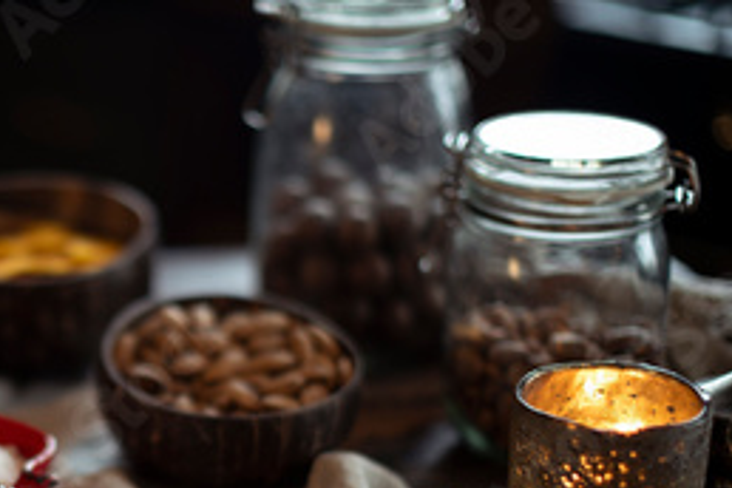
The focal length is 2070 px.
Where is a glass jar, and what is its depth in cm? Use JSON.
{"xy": [554, 253], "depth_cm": 100.3}
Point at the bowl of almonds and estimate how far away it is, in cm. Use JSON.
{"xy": [228, 390], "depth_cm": 99.9}
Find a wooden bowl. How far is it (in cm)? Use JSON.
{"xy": [222, 432], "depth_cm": 97.8}
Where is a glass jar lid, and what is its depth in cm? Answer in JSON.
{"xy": [574, 168], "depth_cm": 95.0}
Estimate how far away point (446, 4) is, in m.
1.110
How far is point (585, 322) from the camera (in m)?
0.994
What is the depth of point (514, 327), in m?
1.004
